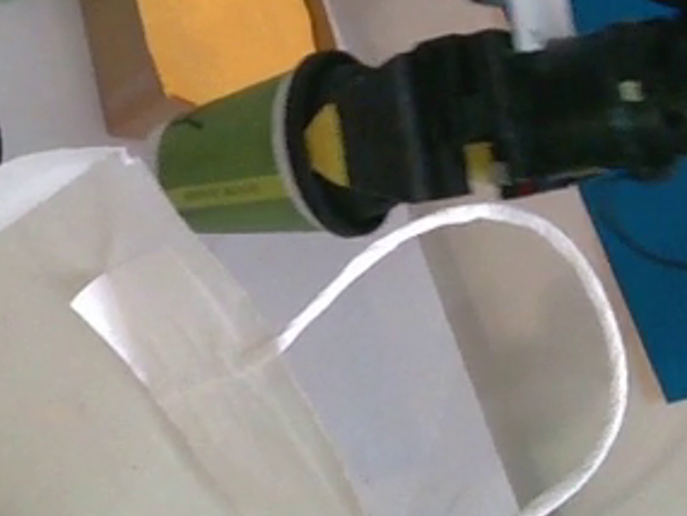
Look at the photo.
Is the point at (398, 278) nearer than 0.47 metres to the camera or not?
nope
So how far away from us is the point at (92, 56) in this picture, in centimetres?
61.3 centimetres
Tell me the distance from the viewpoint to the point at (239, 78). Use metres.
0.672 metres
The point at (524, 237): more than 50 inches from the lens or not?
nope
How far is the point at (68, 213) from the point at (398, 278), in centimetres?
56.6 centimetres
